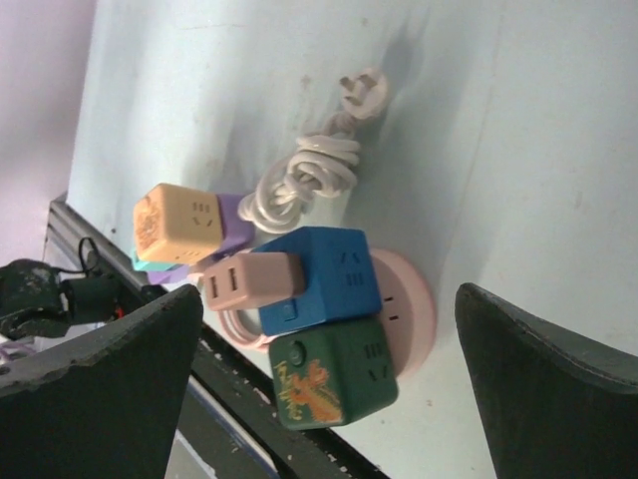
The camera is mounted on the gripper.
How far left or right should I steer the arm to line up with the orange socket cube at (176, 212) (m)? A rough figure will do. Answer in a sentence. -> Centering the tool tip on the orange socket cube at (176, 212) calls for a sideways translation of 0.13 m to the left.
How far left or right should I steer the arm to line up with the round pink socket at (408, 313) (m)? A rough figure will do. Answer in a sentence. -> Centering the tool tip on the round pink socket at (408, 313) calls for a sideways translation of 0.05 m to the right.
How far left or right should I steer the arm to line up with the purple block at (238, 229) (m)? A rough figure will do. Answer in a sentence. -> Centering the tool tip on the purple block at (238, 229) calls for a sideways translation of 0.08 m to the left.
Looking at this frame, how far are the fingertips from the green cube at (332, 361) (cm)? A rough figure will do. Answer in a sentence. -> Distance from the claw tips to the green cube at (332, 361) is estimated at 11 cm.
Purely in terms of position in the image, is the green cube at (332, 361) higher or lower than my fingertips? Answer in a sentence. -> The green cube at (332, 361) is lower in the image.
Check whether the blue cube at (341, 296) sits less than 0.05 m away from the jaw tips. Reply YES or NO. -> NO
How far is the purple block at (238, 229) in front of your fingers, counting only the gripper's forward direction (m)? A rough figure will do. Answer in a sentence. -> Moving straight along its axis, the tool tip reaches the level of the purple block at (238, 229) after 0.19 m.
